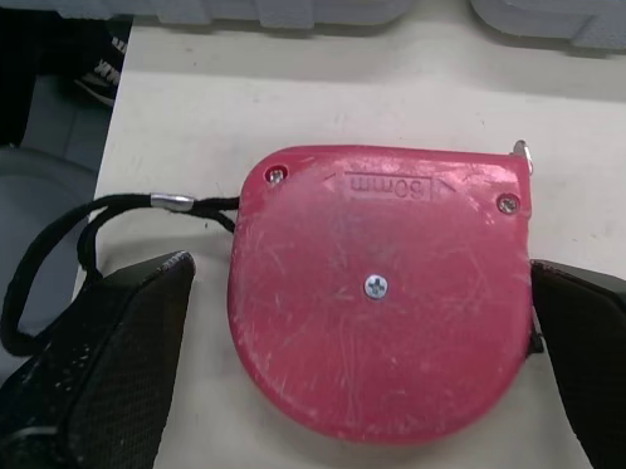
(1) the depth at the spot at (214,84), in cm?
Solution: 12
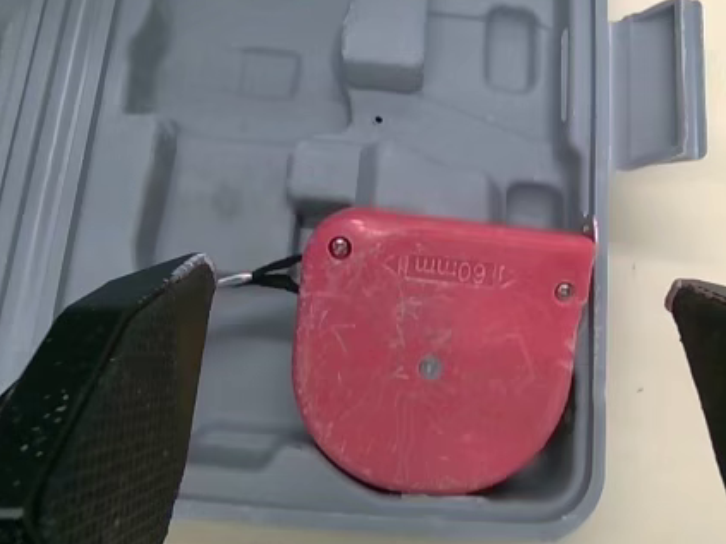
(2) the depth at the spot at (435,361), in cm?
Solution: 14
